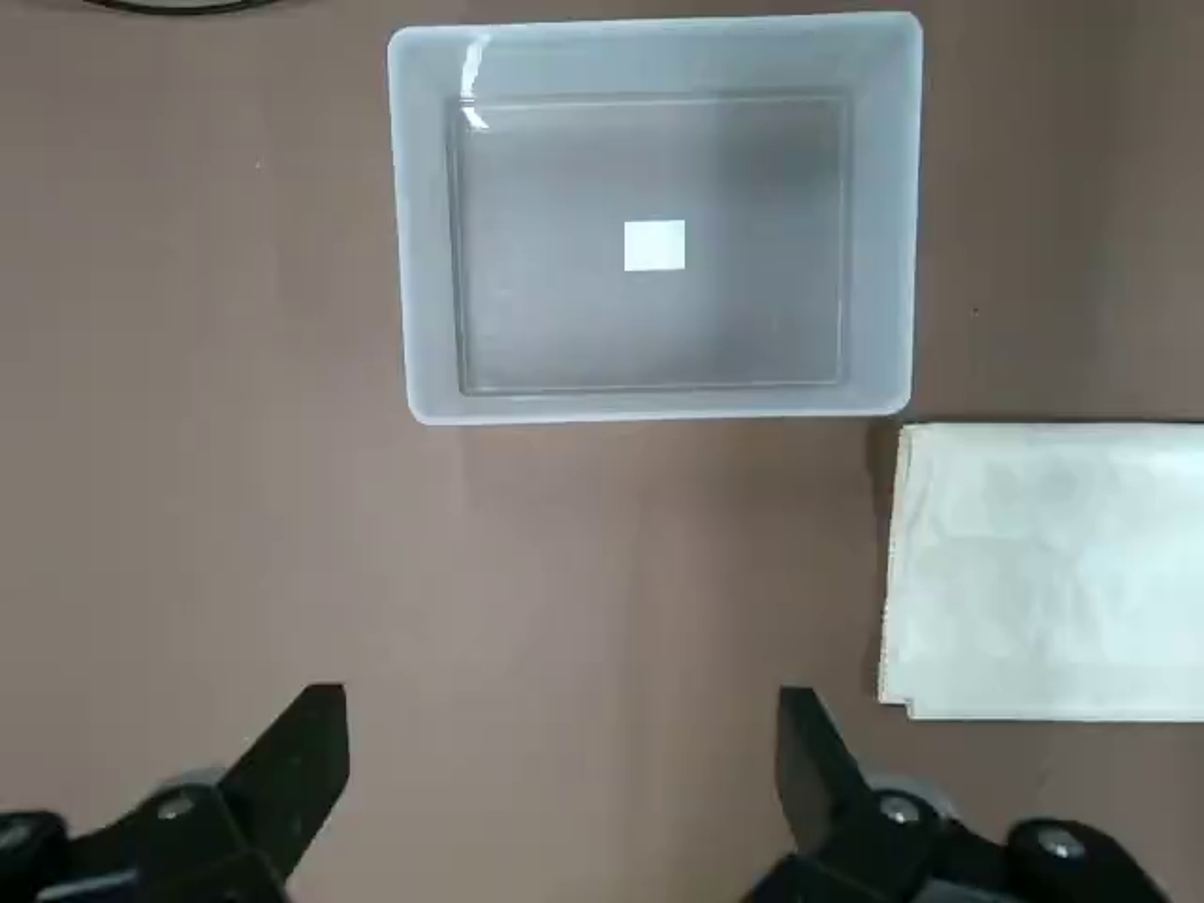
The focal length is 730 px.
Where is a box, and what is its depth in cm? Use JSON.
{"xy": [427, 247], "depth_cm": 49.7}
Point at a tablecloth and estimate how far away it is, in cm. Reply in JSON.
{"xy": [1045, 567], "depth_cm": 56.8}
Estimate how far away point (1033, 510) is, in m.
0.562
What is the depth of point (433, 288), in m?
0.512
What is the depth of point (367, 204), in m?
0.549
